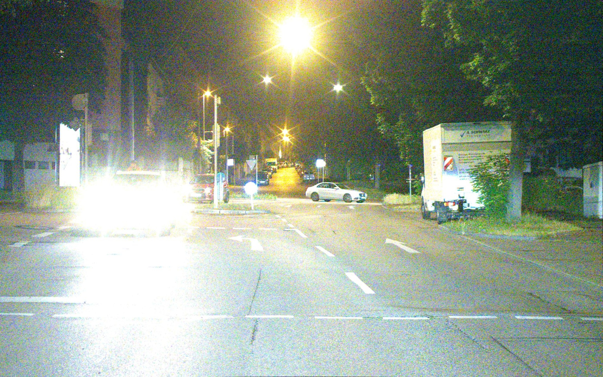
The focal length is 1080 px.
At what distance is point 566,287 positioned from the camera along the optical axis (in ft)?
49.6

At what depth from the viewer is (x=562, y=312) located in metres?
12.4

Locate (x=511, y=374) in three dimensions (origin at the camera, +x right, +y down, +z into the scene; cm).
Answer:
(163, 145, 829)

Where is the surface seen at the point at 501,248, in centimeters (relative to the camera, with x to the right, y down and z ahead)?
(429, 135, 2288)

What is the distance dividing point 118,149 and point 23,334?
194 feet

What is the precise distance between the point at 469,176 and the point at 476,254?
34.5 ft

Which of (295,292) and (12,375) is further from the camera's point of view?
(295,292)

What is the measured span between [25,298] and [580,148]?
44.9 metres

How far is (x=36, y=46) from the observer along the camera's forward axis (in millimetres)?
48203

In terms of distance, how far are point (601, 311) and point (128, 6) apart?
6403 centimetres

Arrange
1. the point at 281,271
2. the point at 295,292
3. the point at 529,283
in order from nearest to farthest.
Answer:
the point at 295,292
the point at 529,283
the point at 281,271

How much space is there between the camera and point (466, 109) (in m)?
42.5

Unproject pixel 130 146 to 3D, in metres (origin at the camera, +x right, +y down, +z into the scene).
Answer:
(-10.97, -2.48, 69.70)

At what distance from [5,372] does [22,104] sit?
133 feet

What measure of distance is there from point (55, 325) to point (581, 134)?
49128mm

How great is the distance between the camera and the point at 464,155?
31.5m

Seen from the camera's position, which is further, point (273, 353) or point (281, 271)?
point (281, 271)

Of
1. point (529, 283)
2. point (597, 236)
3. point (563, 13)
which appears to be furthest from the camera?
point (563, 13)

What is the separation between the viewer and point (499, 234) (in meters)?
25.8

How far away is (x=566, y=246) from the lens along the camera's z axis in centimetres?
2300

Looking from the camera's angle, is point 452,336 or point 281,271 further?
point 281,271

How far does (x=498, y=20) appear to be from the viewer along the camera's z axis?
104ft

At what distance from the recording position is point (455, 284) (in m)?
15.4
